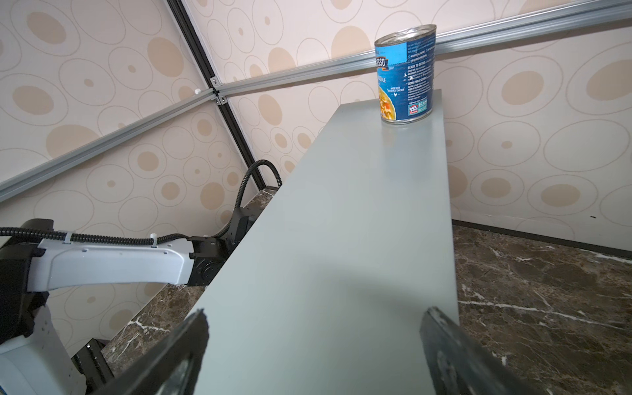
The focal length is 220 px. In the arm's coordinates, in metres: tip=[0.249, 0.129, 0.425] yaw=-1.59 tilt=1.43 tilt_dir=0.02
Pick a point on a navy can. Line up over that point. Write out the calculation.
Navy can: pixel (405, 50)
Going straight down, the gripper lands at: (341, 379)
Error right in the image ≈ 0.138 m
Error up in the image ≈ 0.302 m
Image right, in the arm's axes = (cos(yaw), sin(yaw)) = (cos(-1.59), sin(-1.59)) = (-0.019, -1.000)
Image up, in the arm's axes = (-sin(yaw), cos(yaw)) = (1.000, -0.019)
Move = error right × image right + error up × image up = 0.138 × (-0.019, -1.000) + 0.302 × (1.000, -0.019) = (0.299, -0.144) m
Target = tip + move = (0.249, 0.129) + (0.299, -0.144) = (0.548, -0.015) m
Distance to move = √(0.299² + (-0.144)²) = 0.332 m
Lined up before moving (within 0.02 m)? 0.332 ≥ 0.02, so no
